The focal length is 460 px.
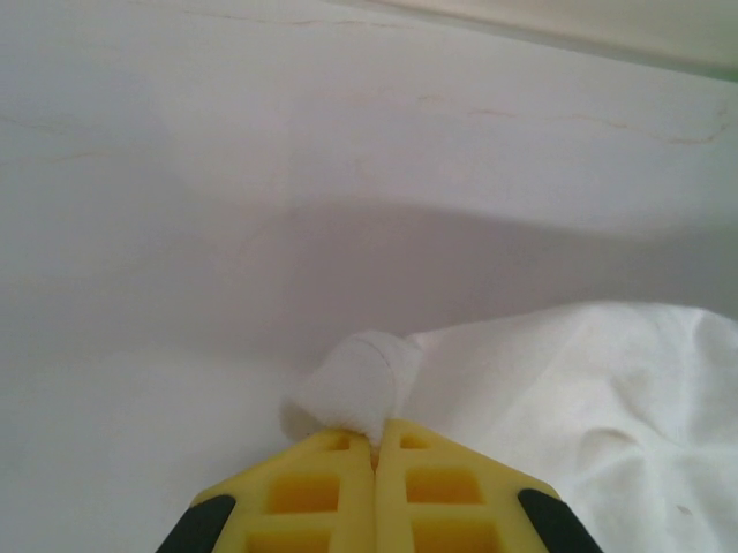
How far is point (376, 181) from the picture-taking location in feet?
0.808

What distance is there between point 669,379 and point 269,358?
6.63 inches

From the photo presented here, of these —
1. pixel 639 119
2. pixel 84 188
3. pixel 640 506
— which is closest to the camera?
pixel 640 506

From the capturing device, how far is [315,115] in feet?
0.838

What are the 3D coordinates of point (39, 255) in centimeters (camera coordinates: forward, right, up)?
(19.9, -14.6, 0.9)

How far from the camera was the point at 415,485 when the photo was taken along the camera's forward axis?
7.1cm

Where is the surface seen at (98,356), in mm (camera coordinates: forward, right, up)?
(188, -113, -34)

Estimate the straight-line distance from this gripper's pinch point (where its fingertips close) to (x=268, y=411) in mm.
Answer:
111

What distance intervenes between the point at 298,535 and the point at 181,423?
14.5cm

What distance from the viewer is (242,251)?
21.7 centimetres

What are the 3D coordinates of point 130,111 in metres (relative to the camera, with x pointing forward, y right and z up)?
(0.234, -0.124, 0.086)

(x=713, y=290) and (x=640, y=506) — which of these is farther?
(x=713, y=290)

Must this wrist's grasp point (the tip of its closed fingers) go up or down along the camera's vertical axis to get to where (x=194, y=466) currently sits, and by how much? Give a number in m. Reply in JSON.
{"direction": "down", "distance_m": 0.041}

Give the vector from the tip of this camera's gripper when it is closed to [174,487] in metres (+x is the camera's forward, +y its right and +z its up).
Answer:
(0.082, -0.078, -0.048)

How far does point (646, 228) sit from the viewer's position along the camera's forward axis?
0.888ft

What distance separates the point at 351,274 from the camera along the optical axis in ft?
0.732

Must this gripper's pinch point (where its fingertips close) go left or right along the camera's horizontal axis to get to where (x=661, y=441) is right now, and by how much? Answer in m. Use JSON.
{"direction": "right", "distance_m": 0.121}

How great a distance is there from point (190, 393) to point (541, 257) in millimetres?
189

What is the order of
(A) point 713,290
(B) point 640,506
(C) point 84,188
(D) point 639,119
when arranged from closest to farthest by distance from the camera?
(B) point 640,506
(C) point 84,188
(A) point 713,290
(D) point 639,119

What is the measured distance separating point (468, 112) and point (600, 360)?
169 millimetres

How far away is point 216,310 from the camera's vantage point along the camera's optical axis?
20.4 cm

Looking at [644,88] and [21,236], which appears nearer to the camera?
[21,236]

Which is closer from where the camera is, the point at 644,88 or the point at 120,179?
the point at 120,179

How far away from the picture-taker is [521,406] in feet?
0.581

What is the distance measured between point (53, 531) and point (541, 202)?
0.273m

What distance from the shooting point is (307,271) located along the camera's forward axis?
220 millimetres

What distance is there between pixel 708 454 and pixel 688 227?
14.8 cm
